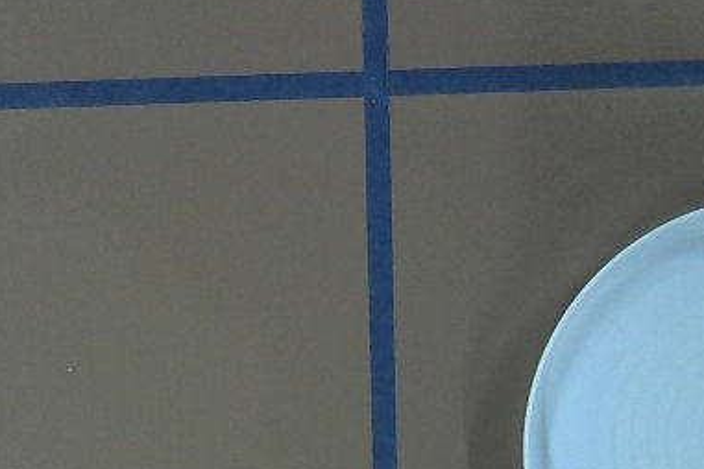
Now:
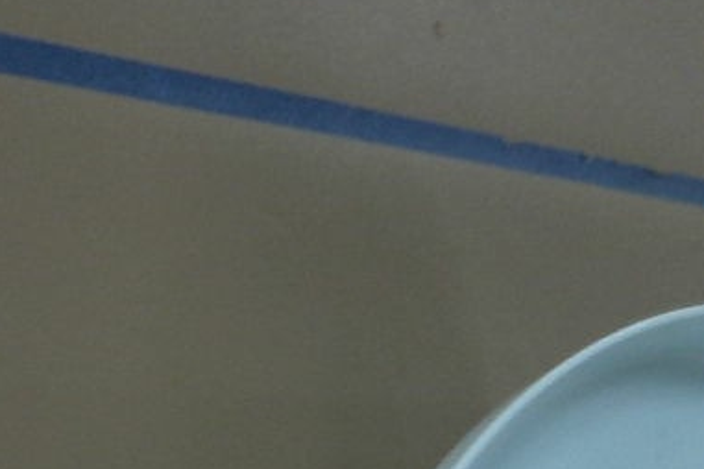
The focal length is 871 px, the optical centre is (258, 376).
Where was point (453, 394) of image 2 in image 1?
out of view
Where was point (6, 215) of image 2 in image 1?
[590, 183]
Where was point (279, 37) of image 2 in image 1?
out of view
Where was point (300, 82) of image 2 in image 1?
out of view
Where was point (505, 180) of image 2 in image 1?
out of view
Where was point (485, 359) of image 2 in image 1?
out of view
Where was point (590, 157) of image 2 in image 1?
out of view
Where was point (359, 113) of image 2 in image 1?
out of view
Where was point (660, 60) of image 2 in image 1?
out of view
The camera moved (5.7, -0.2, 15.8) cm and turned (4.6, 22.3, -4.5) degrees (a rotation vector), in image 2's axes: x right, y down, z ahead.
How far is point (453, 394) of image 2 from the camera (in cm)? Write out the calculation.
Match in image 1: out of view, so can't triangulate
Depth by eye ≈ 26.6 cm
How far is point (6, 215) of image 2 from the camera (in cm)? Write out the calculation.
Match in image 1: (590, 183)
Lens distortion: small
Corrected for the turn = (590, 183) rotated by (-4.6, -22.3, 4.5) degrees = (245, 278)
Disparity in x = 245 - 6 = 239 px
Pixels from centre = 245 - 258 = -13 px
Depth = (focal length · move right - pixels from centre · move ahead) / disparity = (871 · 5.7 - (-13) · 15.8) / 239 = (4964.7 - (-205.4)) / 239 = 5170.1 / 239 = 21.6 cm
